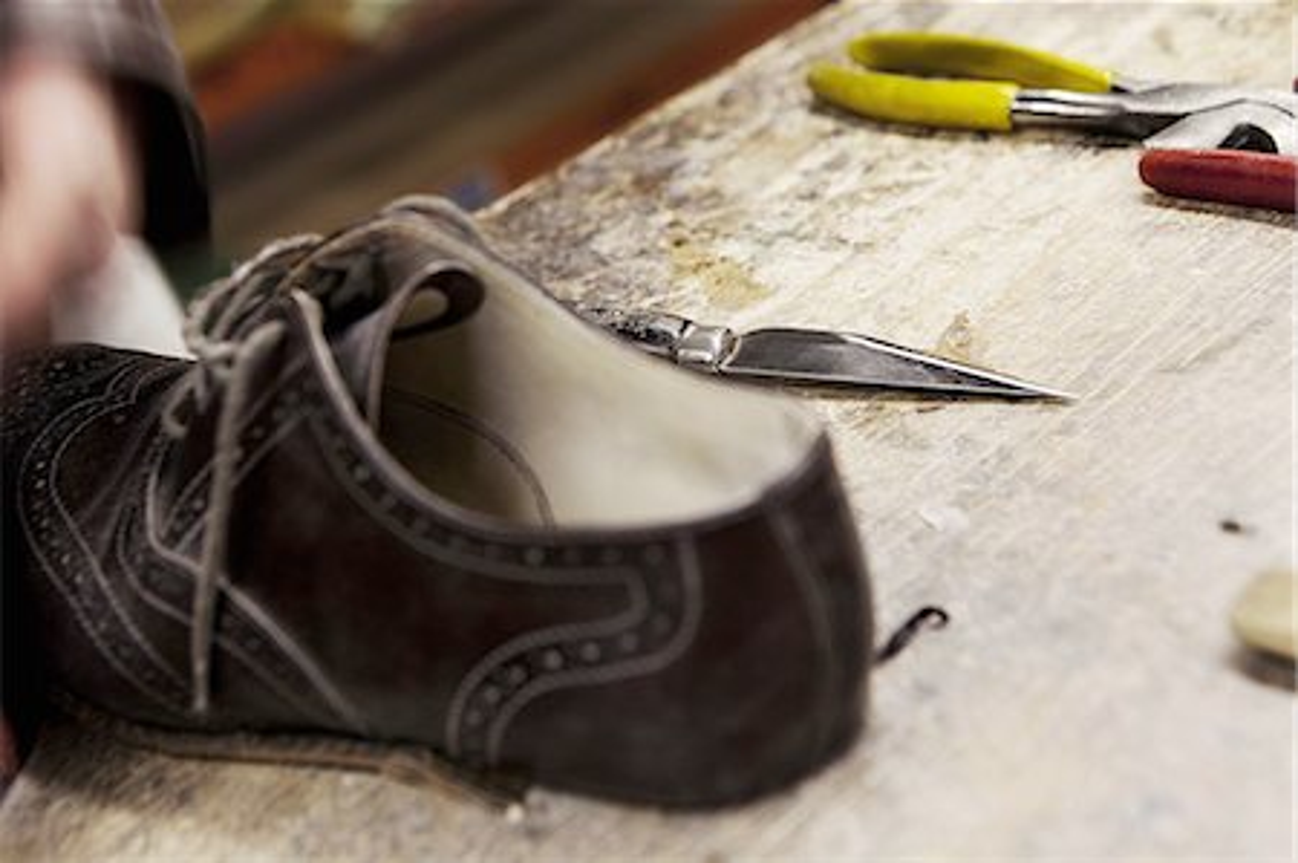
Quick one: depth of the yellow plier handle seen at [944, 79]?
That's 88.4 cm.

